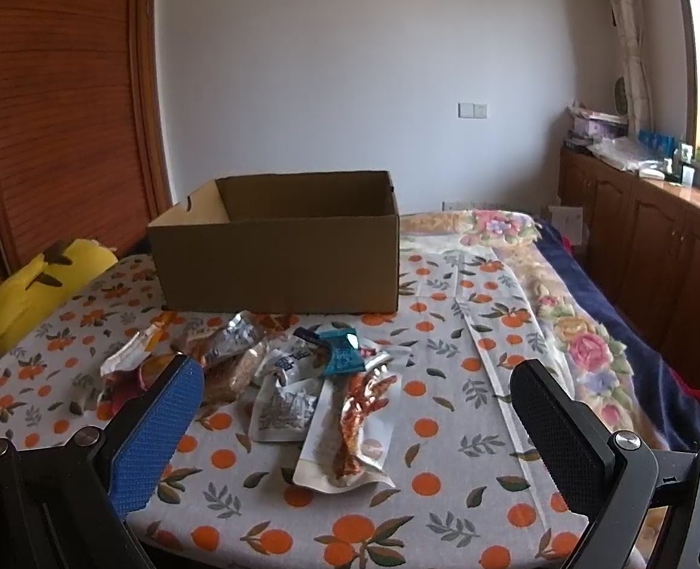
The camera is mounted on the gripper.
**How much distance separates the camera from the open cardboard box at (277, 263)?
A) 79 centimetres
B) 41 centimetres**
B

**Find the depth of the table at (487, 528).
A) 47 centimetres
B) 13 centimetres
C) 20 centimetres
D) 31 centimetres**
C

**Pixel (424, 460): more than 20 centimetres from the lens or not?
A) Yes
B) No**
A

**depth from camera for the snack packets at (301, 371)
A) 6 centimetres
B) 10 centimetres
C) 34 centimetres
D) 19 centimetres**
C

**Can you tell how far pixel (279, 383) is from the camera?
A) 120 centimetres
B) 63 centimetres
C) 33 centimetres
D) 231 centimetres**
C

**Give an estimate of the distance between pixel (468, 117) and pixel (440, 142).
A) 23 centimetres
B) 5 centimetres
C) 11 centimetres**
A

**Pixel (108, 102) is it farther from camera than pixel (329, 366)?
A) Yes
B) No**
A

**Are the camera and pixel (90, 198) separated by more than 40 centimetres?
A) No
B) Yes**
B

